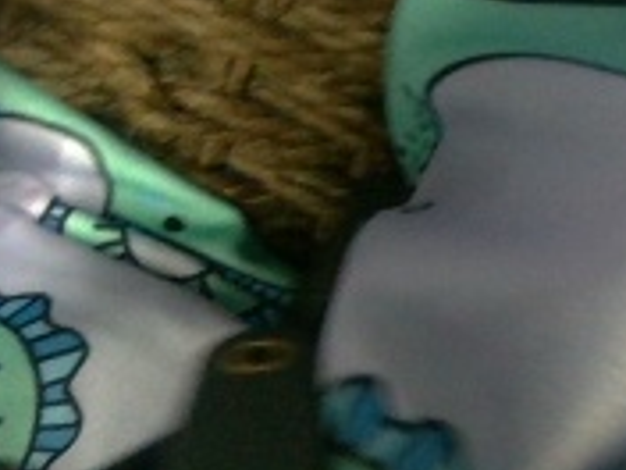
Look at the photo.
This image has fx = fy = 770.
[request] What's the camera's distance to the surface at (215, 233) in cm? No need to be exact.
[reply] 10 cm
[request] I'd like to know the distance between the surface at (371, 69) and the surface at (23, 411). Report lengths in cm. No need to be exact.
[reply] 6 cm
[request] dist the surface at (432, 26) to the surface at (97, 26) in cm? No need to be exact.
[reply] 4 cm
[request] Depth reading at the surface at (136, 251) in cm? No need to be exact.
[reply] 9 cm
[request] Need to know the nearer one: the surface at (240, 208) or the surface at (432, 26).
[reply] The surface at (432, 26)
